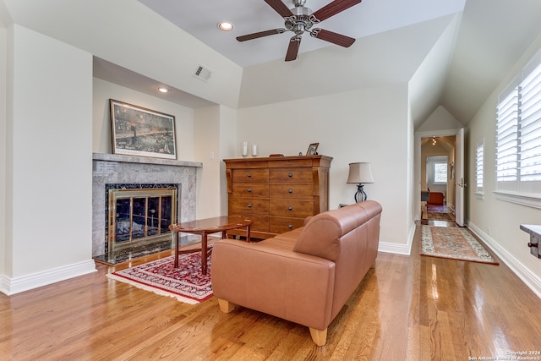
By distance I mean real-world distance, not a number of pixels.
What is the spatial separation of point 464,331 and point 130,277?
2.77m

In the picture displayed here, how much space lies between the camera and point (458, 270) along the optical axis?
9.55 feet

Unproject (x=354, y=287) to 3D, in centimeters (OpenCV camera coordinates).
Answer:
(64, 81, 198)

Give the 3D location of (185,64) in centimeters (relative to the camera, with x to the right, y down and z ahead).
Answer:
(-113, -153, 346)

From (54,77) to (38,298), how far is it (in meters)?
1.99

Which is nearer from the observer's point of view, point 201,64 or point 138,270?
point 138,270

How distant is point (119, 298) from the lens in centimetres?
215

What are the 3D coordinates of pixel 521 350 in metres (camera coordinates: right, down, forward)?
(1.46, 0.99, 1.52)

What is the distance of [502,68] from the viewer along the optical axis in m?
3.26

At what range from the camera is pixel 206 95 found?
13.6ft

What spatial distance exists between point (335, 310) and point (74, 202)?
265 centimetres

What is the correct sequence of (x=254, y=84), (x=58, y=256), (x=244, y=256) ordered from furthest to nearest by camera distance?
(x=254, y=84), (x=58, y=256), (x=244, y=256)

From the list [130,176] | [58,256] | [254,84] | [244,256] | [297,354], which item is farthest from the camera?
[254,84]

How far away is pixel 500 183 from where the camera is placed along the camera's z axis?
11.6 feet

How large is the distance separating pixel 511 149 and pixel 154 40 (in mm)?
4331

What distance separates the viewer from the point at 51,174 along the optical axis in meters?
2.46

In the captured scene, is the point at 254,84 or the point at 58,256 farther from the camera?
the point at 254,84

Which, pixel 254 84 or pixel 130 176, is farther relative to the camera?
pixel 254 84

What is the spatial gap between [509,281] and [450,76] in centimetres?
359

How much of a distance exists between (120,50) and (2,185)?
174cm

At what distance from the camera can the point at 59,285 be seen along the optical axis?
241 cm

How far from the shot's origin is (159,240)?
401 cm

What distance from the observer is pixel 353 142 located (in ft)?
12.7
